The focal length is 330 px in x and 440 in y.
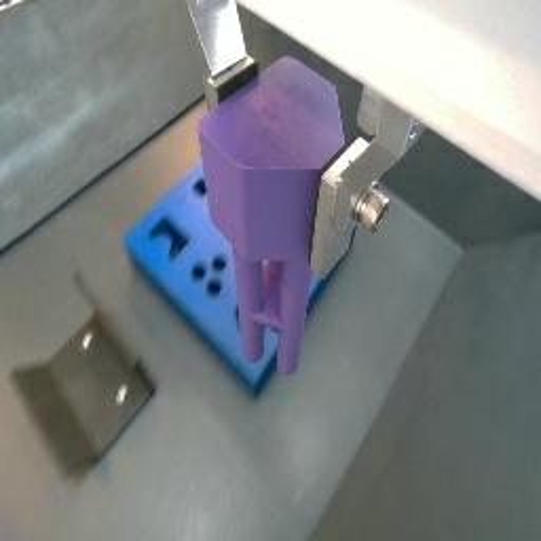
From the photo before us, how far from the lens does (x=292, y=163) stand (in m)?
0.12

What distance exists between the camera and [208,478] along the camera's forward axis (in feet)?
1.17

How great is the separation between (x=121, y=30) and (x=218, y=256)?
1.197 ft

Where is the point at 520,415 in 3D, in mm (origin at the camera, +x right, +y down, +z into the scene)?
(223, 95, 284)

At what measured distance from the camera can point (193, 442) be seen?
1.222ft

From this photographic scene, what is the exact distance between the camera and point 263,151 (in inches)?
4.75

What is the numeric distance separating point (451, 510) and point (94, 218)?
52.0 cm

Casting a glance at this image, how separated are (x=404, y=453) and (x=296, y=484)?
0.12 meters

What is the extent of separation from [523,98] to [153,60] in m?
0.62

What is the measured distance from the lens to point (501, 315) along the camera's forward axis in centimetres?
36.5

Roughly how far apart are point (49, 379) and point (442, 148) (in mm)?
555

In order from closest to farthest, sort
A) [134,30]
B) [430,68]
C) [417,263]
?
[430,68], [417,263], [134,30]

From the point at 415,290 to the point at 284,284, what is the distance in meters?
0.35

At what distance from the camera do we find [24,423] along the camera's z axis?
0.38 m

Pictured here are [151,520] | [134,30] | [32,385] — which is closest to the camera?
[151,520]

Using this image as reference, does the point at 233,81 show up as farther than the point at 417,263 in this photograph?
No

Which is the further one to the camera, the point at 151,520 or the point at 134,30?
the point at 134,30

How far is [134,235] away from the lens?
43.0 cm

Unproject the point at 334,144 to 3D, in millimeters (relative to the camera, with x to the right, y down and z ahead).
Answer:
(26, -34, 119)

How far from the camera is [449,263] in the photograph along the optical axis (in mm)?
480

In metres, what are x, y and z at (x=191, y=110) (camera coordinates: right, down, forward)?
(-0.136, -0.222, 0.610)

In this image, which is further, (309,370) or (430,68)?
(309,370)

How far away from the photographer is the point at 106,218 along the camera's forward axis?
504 millimetres
